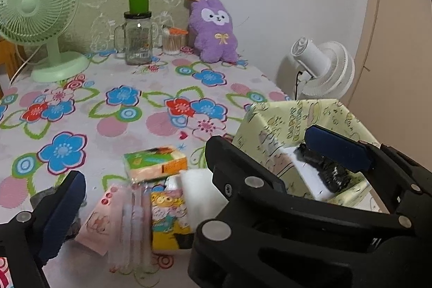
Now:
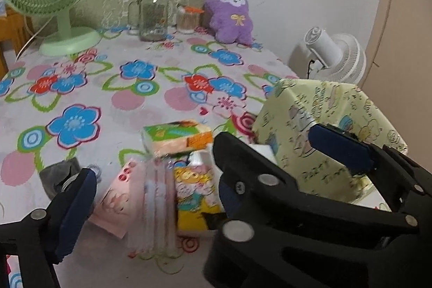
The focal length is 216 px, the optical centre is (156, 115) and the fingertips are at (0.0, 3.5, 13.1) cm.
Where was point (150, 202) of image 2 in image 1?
[127, 224]
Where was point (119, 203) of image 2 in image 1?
[102, 224]
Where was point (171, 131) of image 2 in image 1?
[147, 159]
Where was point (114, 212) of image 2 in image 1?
[96, 232]
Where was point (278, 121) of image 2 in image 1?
[250, 145]
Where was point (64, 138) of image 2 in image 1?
[53, 164]
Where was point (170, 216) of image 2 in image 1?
[146, 237]
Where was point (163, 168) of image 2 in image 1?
[140, 193]
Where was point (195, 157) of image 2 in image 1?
[170, 182]
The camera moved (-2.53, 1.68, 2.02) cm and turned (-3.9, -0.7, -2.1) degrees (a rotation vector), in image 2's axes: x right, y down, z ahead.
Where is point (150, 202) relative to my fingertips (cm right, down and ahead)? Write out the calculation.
In image 1: (127, 224)
Lens distortion: too large to triangulate
Depth ≈ 19.6 cm
Right of the camera ≈ -0.5 cm
Down from the camera ≈ 8.3 cm
From the fingertips = (right, down, depth) - fingertips = (-0.5, 8.3, 19.6) - (0.0, 3.5, 13.1) = (-0.5, 4.8, 6.5) cm
Would the fingertips close on that exact spot? no
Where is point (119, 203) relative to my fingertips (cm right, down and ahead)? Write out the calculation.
In image 1: (102, 224)
Lens distortion: too large to triangulate
Depth ≈ 19.8 cm
Right of the camera ≈ -3.6 cm
Down from the camera ≈ 8.6 cm
From the fingertips = (right, down, depth) - fingertips = (-3.6, 8.6, 19.8) - (0.0, 3.5, 13.1) = (-3.6, 5.1, 6.7) cm
Would the fingertips close on that exact spot? no
